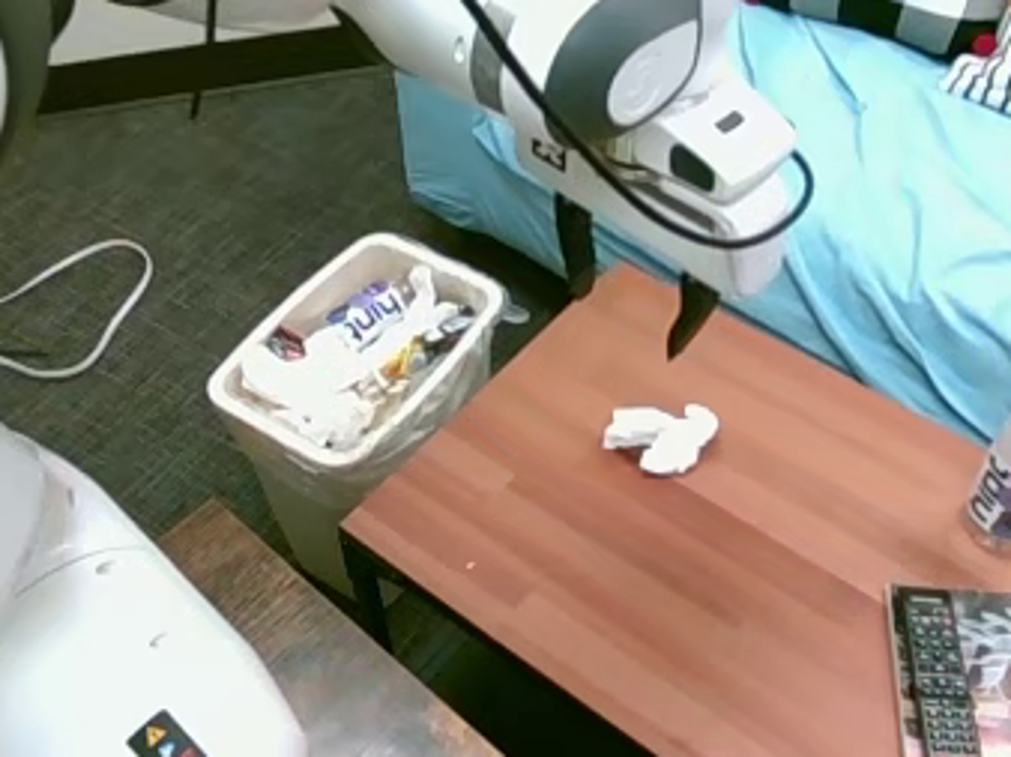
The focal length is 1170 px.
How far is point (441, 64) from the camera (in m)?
0.59
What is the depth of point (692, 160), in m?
0.65
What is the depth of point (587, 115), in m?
0.56
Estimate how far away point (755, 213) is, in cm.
66.5
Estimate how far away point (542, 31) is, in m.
0.54
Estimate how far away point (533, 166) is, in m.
0.79
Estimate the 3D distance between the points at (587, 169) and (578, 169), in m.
0.009
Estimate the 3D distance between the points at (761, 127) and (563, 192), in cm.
17.0
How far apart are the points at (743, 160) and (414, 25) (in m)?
0.20
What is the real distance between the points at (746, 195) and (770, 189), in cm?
1.8
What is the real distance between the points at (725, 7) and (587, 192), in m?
0.17
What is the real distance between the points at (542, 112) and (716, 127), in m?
0.14
